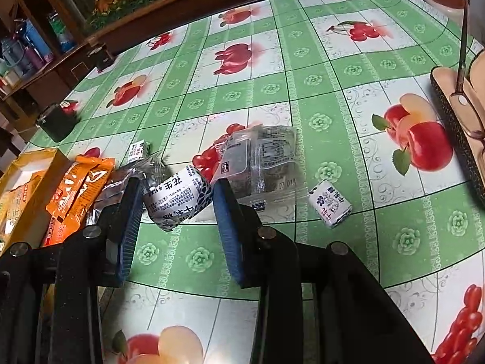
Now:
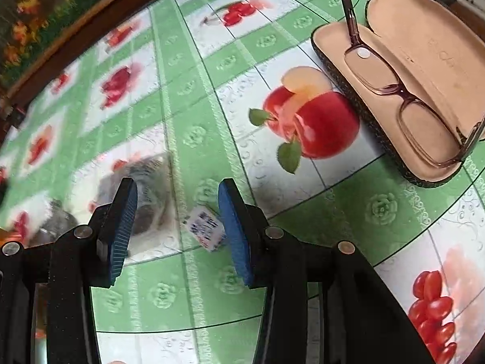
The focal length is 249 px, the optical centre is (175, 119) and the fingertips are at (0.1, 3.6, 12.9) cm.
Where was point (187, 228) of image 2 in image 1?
[312, 199]
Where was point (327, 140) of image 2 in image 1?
[430, 157]
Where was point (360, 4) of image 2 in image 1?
[464, 61]
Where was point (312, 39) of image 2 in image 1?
[431, 74]
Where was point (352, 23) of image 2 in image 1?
[461, 73]
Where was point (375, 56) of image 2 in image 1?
[469, 105]
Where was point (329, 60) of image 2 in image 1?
[444, 95]
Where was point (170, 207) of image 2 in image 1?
[291, 178]
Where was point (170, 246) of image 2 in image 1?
[283, 215]
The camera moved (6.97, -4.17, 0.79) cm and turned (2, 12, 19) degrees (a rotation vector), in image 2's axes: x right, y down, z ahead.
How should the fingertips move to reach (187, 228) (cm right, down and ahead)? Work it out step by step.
Same point in image 1: (312, 199)
Lens distortion: too large to triangulate
Depth by eye ≈ 17.0 cm
Right of the camera ≈ 0.9 cm
Down from the camera ≈ 8.0 cm
Offset = (right, down, depth) - fingertips = (0.9, 8.0, 17.0) - (0.1, 3.6, 12.9) = (0.8, 4.4, 4.1) cm
Would closing now pinch that exact spot? no
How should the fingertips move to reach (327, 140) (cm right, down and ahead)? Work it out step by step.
Same point in image 1: (430, 157)
Lens distortion: too large to triangulate
Depth by eye ≈ 14.7 cm
Right of the camera ≈ 10.3 cm
Down from the camera ≈ 1.4 cm
Offset = (right, down, depth) - fingertips = (10.3, 1.4, 14.7) - (0.1, 3.6, 12.9) = (10.2, -2.2, 1.8) cm
Would closing now pinch that exact spot? no
